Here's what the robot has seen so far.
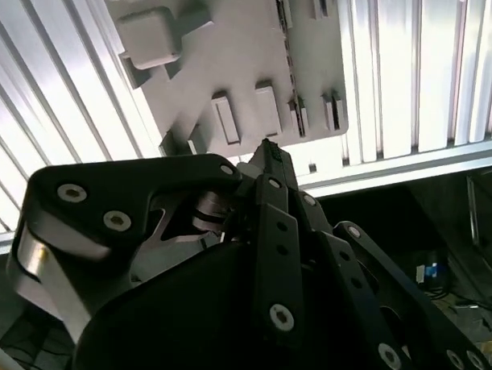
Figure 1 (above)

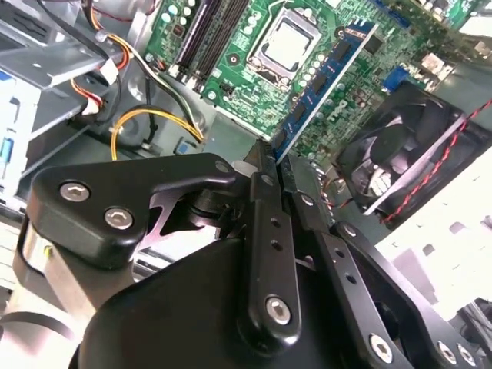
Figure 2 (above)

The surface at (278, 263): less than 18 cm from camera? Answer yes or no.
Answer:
yes
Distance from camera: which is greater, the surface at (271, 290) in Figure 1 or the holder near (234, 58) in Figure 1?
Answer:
holder near (234, 58) in Figure 1
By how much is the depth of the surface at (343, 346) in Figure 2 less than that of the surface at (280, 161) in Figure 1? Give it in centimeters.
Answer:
8.6
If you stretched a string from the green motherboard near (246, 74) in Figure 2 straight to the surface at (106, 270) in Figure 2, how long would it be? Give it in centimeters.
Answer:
27.3
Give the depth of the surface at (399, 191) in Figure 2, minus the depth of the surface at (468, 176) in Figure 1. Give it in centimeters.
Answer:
-94.6
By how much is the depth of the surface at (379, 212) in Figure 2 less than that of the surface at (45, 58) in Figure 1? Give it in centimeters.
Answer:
10.6
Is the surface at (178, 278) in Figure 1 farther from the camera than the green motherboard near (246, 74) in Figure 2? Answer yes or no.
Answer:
no
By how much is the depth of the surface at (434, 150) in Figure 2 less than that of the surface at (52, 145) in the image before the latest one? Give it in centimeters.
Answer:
19.2
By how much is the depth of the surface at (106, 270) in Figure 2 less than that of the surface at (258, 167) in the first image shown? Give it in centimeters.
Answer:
7.1
